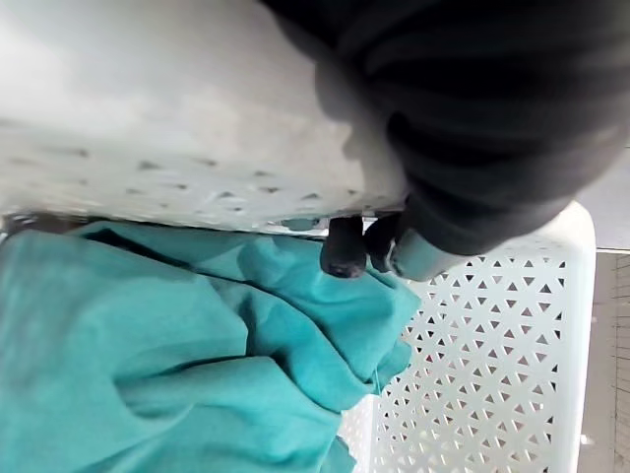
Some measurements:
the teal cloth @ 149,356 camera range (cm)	11
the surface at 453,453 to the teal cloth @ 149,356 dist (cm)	21
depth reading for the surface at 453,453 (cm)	21
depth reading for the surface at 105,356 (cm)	10
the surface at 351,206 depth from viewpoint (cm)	9
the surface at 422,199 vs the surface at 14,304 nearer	surface at 422,199
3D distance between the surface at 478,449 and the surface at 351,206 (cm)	21
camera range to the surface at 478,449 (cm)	20
